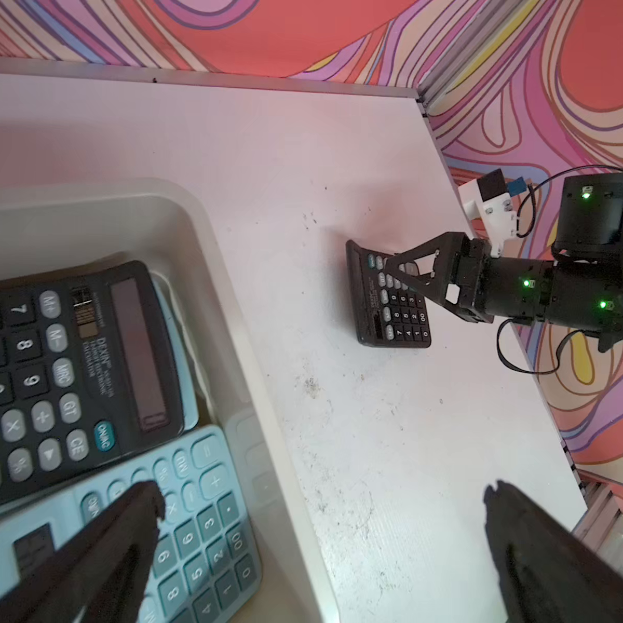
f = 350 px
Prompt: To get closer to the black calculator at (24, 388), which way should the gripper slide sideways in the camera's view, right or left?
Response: Left.

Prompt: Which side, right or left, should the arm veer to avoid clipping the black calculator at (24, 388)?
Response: Right.

